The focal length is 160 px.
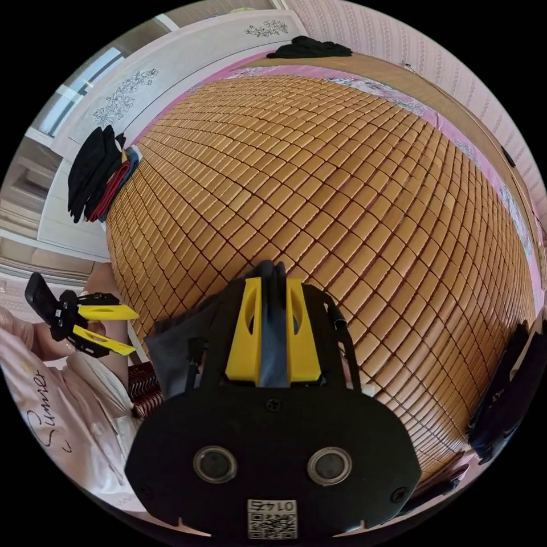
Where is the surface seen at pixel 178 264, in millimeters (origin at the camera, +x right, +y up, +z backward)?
(-153, 22, -228)

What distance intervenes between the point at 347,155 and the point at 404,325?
0.257 metres

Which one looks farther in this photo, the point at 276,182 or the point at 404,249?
the point at 276,182

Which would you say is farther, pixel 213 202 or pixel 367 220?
pixel 213 202

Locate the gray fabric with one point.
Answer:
[273,342]

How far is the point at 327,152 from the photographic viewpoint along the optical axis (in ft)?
0.655

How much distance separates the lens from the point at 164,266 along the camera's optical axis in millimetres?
235

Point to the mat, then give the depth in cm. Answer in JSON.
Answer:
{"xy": [354, 187], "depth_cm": 18.5}

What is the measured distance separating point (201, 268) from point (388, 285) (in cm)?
25.1

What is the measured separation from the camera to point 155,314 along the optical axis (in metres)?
0.227

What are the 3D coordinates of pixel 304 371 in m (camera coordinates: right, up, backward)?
(0.013, -0.038, -0.059)

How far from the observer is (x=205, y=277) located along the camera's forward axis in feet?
0.702

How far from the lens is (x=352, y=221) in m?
0.182

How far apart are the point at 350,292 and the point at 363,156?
0.216 meters

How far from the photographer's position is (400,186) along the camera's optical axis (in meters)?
0.167

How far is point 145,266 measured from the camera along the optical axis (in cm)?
24.8

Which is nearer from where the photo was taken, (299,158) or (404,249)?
(404,249)

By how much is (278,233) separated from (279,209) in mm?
36

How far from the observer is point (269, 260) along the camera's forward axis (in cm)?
19.4
